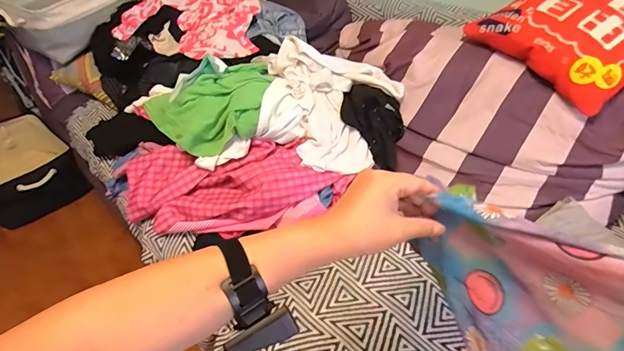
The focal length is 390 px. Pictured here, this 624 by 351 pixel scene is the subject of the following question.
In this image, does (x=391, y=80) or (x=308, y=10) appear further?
(x=308, y=10)

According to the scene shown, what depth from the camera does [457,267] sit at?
0.48 metres

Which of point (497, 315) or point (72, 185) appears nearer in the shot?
point (497, 315)

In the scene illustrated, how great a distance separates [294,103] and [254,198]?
261 millimetres

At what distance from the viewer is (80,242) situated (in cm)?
153.8

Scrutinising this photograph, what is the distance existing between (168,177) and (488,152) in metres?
0.79

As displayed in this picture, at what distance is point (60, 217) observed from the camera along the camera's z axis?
149.0 cm

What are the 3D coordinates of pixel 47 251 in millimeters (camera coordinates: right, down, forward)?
(-1031, 297, 1493)

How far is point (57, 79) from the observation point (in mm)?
1314

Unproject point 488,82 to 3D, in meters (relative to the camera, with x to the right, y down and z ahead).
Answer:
(0.433, -0.228, 0.981)

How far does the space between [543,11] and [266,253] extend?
87.3 centimetres

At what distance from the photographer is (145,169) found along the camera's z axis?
0.97m

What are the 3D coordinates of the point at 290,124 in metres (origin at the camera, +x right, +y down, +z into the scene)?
(-0.054, -0.126, 0.963)

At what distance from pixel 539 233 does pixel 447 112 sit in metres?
0.71

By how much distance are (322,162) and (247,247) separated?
60.5 centimetres

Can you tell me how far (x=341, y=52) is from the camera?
130.6cm

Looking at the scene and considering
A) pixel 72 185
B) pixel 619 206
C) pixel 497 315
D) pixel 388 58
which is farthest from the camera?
pixel 72 185

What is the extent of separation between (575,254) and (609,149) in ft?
2.22

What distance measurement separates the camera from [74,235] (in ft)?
4.98

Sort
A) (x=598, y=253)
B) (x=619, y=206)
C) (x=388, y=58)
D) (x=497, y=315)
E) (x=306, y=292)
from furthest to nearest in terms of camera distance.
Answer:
1. (x=388, y=58)
2. (x=619, y=206)
3. (x=306, y=292)
4. (x=497, y=315)
5. (x=598, y=253)

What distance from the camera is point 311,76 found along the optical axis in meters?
1.03

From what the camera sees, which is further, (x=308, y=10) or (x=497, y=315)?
(x=308, y=10)

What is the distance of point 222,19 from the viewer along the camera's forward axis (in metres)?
1.22
